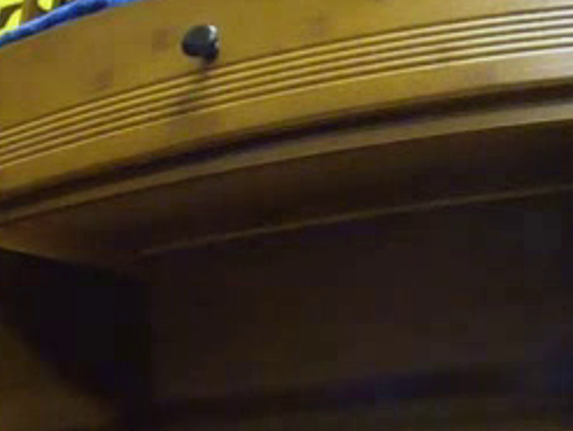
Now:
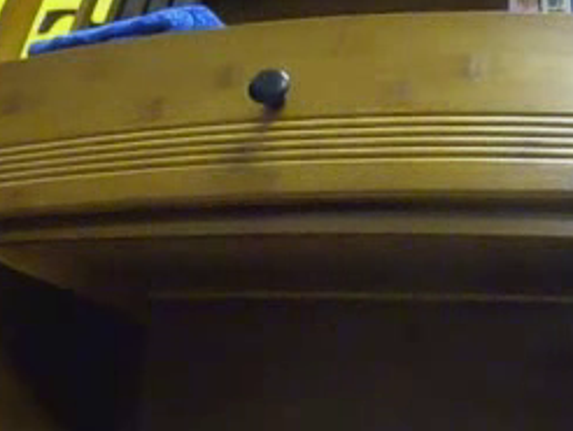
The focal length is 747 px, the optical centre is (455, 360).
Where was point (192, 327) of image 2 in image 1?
[188, 277]
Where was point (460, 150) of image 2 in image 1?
[384, 66]
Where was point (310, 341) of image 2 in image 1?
[301, 272]
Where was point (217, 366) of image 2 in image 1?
[218, 310]
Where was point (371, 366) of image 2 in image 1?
[361, 288]
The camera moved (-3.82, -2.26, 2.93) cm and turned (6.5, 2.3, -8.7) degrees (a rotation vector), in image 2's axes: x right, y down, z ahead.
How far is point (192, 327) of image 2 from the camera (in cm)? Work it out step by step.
In image 1: (188, 277)
Lens distortion: too large to triangulate
Depth by eye ≈ 77.7 cm
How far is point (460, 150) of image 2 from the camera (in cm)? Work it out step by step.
In image 1: (384, 66)
Lens distortion: too large to triangulate
Depth by eye ≈ 42.2 cm
